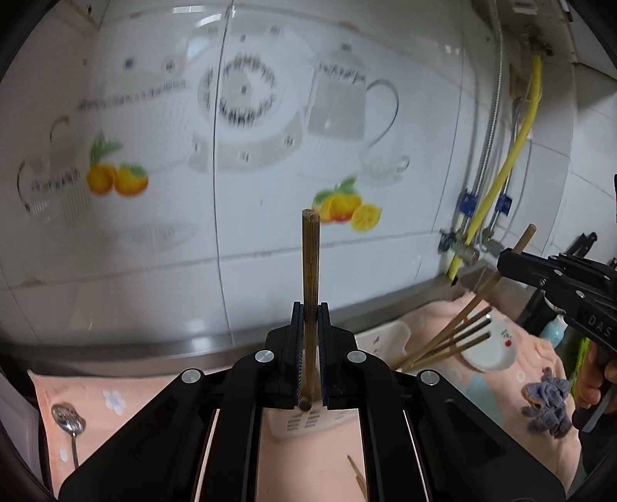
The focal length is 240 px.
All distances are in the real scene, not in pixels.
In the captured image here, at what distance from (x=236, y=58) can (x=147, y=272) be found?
217mm

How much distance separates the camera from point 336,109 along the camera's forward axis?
203mm

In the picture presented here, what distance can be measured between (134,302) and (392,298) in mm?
377

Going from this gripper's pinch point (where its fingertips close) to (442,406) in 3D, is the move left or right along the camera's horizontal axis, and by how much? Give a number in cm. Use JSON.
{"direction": "right", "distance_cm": 3.9}

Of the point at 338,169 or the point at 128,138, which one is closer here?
the point at 128,138

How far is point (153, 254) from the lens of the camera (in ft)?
0.639

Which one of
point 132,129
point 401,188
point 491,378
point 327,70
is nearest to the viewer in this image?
point 132,129

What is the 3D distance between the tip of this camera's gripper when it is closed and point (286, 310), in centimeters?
18.4

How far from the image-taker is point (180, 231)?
198 millimetres

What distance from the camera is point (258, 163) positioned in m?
0.201

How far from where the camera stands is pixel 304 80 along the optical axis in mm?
176

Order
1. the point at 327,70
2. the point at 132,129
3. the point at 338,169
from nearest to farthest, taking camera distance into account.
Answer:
the point at 132,129, the point at 327,70, the point at 338,169

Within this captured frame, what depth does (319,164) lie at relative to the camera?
8.89 inches

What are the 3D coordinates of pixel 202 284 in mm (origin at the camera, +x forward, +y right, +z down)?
(235, -116, 37)

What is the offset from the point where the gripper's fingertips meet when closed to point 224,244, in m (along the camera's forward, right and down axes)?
(0.094, -0.085, -0.040)

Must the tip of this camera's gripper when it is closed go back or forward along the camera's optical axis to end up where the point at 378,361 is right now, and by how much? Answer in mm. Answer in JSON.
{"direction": "back", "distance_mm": 55}

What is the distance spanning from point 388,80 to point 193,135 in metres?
0.209

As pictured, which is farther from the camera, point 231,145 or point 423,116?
point 423,116

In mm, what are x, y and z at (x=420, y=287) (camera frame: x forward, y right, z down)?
(411, 206, 72)

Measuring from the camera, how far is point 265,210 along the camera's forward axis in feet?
0.744

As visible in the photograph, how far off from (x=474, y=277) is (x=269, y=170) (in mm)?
572

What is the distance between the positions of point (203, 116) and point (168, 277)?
0.524ft

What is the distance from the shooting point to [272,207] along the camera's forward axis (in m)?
0.228

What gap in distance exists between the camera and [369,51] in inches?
7.03

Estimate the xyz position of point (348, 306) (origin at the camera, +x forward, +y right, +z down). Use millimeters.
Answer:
(353, 57, 86)

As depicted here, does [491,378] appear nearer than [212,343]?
No
